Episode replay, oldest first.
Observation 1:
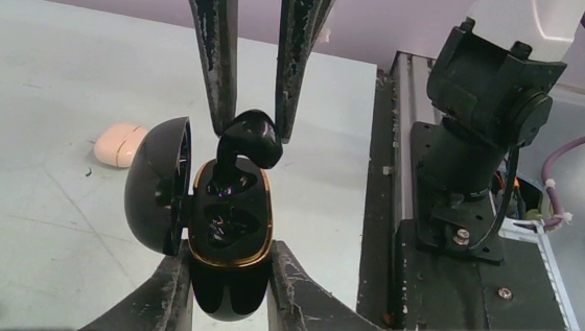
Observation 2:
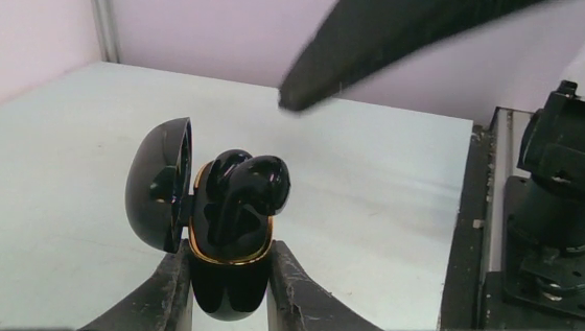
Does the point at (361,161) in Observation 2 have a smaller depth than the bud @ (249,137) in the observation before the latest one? No
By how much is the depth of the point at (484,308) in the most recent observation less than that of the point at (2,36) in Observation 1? 20.2 cm
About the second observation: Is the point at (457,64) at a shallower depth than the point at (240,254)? No
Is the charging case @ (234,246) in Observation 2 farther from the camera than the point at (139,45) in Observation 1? No
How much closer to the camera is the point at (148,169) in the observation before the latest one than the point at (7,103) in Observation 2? 58.3 cm
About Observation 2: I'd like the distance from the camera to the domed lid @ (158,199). 10.5 cm
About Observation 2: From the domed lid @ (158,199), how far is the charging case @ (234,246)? 2.2 cm
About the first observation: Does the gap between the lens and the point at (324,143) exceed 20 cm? Yes
